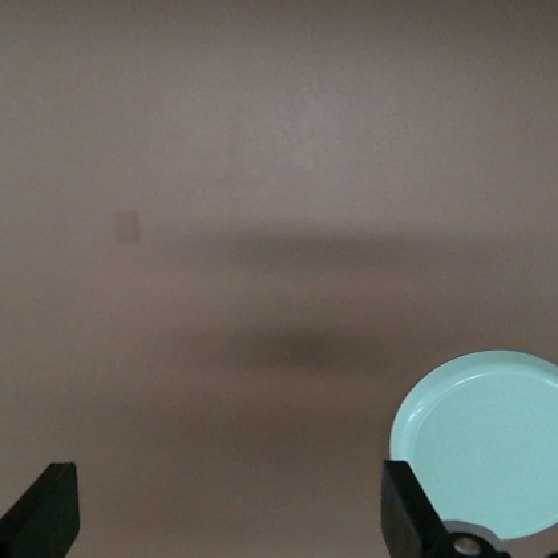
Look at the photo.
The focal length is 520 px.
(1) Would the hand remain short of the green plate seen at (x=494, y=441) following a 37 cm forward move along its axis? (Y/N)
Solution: N.
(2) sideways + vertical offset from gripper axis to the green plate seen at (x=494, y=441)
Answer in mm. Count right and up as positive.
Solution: [+204, -97]
